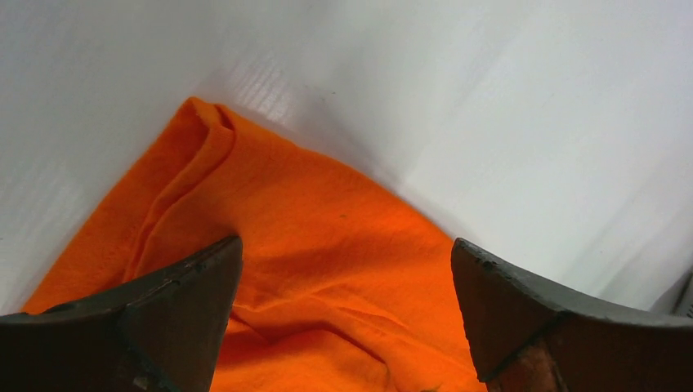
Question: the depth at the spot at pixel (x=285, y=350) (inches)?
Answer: 7.1

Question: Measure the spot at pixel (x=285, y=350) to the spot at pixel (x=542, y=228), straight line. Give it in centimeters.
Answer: 19.9

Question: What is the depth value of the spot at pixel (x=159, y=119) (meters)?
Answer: 0.120

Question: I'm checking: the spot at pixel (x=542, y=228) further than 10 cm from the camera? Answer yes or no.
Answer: Yes.

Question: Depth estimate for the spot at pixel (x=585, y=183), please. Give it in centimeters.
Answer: 25.4

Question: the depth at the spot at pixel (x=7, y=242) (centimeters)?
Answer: 11.7

